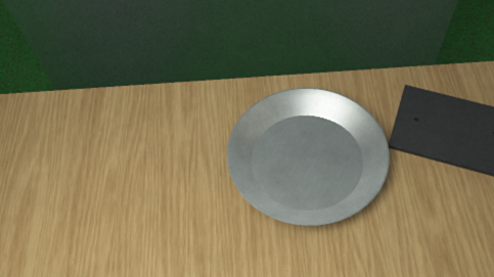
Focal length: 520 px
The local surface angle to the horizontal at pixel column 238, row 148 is 38 degrees.
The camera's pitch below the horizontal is 56 degrees.
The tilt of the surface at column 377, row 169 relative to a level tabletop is 38 degrees.
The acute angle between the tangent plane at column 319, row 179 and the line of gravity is 90 degrees.
